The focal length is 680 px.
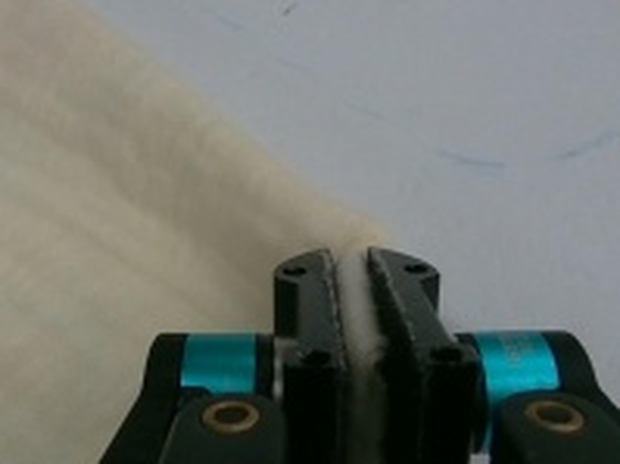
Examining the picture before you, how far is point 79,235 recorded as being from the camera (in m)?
0.112

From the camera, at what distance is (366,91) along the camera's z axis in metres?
0.149

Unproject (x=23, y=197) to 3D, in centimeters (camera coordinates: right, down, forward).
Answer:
(-5.0, -0.6, 11.7)

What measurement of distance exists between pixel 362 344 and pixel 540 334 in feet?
0.076

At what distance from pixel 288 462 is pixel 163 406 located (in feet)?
0.057

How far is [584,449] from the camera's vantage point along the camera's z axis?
65 mm

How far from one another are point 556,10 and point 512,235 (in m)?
0.065

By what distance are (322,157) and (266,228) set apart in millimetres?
32

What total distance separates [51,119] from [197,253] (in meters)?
0.046

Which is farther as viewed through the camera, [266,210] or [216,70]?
[216,70]

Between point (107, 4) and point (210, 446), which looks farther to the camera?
point (107, 4)

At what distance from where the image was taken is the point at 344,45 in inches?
6.17

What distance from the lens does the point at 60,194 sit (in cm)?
11.8

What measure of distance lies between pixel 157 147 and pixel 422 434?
75mm

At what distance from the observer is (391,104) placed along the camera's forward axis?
14.8 cm

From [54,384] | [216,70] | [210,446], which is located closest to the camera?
[210,446]

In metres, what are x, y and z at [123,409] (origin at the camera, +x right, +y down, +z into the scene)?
(-0.027, 0.026, 0.095)

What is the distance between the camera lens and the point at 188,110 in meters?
0.130

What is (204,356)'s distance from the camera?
8.2 cm

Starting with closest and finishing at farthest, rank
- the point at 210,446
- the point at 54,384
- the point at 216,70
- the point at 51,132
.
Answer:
the point at 210,446
the point at 54,384
the point at 51,132
the point at 216,70

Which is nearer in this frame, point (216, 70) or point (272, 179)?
point (272, 179)

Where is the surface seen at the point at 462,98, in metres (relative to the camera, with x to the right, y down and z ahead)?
(0.032, -0.028, 0.149)

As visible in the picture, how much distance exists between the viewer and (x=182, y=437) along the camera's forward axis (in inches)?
2.54
